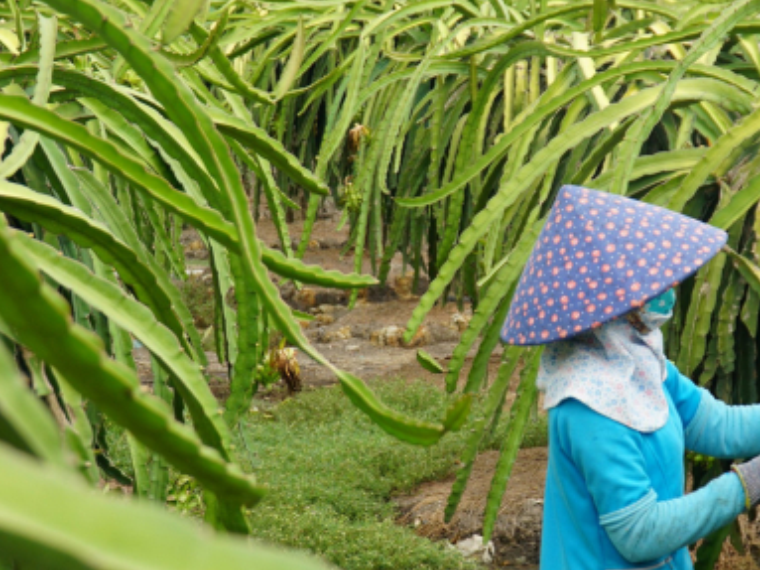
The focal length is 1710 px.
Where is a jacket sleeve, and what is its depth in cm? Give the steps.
Position in the image: (635, 491)
Endpoints: (556, 408), (703, 537)
Size in pixels = √((703 - 556)² + (537 - 408)²) = 196 px
Physical size ≈ 33.2 cm
Depth = focal length · physical size / size in pixels = 1710 · 33.2 / 196 = 289.7 cm
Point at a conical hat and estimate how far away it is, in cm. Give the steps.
Position in the image: (602, 265)
Endpoints: (501, 330), (693, 219)
Size in pixels = √((693 - 501)² + (330 - 219)²) = 222 px
Physical size ≈ 37.8 cm
Depth = focal length · physical size / size in pixels = 1710 · 37.8 / 222 = 291.2 cm
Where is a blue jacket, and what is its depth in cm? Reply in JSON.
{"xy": [641, 515], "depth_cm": 287.3}
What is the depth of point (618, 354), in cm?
296.9
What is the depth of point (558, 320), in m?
2.895
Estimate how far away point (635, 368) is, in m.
2.978
